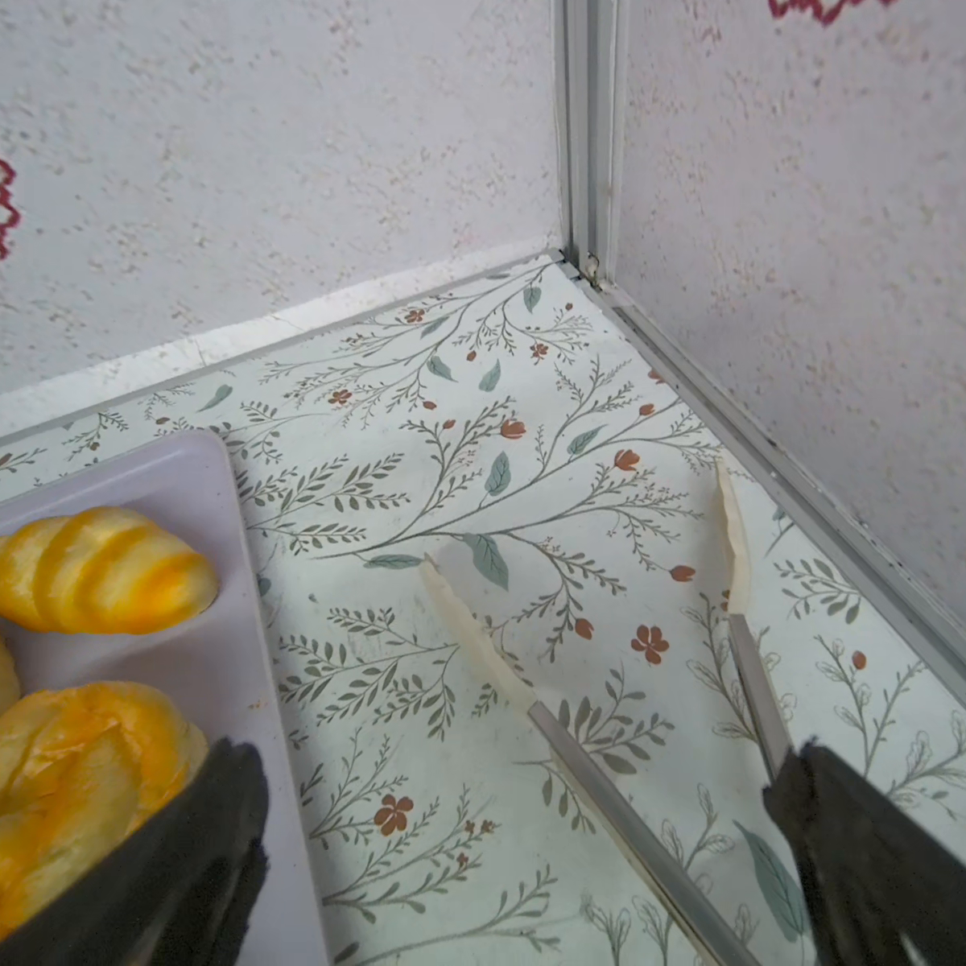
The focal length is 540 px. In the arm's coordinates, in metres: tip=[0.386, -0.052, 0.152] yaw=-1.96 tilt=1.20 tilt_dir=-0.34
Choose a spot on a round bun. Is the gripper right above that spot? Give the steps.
Round bun: pixel (90, 753)
Where the gripper would land: (572, 889)
Gap right in the image ≈ -0.170 m
Gap up in the image ≈ 0.035 m
Image right, in the arm's axes = (cos(yaw), sin(yaw)) = (cos(-1.96), sin(-1.96)) = (-0.379, -0.925)
Image up, in the arm's axes = (-sin(yaw), cos(yaw)) = (0.925, -0.379)
Move = gap right * image right + gap up * image up = -0.170 * (-0.379, -0.925) + 0.035 * (0.925, -0.379) = (0.097, 0.144) m
New position = tip + move = (0.386, -0.052) + (0.097, 0.144) = (0.483, 0.092) m
Distance to move = sqrt(0.097^2 + 0.144^2) = 0.174 m
Lined up (within 0.02 m)? 0.174 >= 0.02, so no
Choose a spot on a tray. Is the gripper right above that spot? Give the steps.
Tray: pixel (208, 658)
Where the gripper would land: (572, 889)
Gap right in the image ≈ -0.171 m
Gap up in the image ≈ 0.088 m
Image right, in the arm's axes = (cos(yaw), sin(yaw)) = (cos(-1.96), sin(-1.96)) = (-0.379, -0.925)
Image up, in the arm's axes = (-sin(yaw), cos(yaw)) = (0.925, -0.379)
Move = gap right * image right + gap up * image up = -0.171 * (-0.379, -0.925) + 0.088 * (0.925, -0.379) = (0.146, 0.125) m
New position = tip + move = (0.386, -0.052) + (0.146, 0.125) = (0.532, 0.073) m
Distance to move = sqrt(0.146^2 + 0.125^2) = 0.192 m
Lined up (within 0.02 m)? 0.192 >= 0.02, so no
